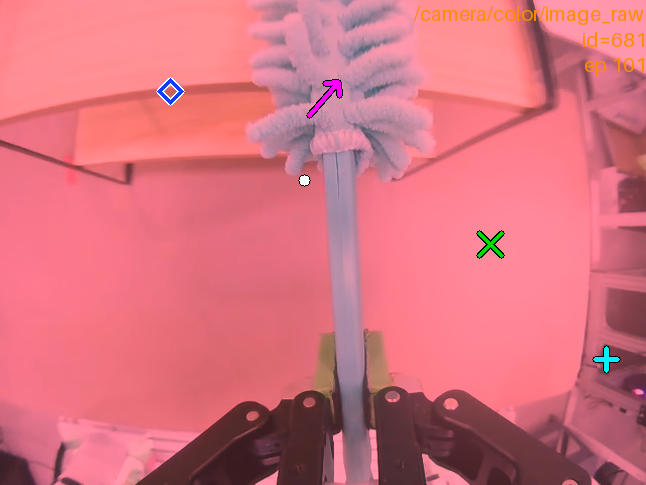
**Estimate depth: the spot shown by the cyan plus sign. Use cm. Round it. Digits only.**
143

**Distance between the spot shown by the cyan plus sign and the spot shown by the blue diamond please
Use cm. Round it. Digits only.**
207

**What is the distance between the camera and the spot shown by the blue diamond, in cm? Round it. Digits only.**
17

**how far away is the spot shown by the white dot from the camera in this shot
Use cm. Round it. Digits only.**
52

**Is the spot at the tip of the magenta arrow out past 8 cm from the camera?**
yes

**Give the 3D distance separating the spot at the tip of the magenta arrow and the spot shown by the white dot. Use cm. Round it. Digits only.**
42

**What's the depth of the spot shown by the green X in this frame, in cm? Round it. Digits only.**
56

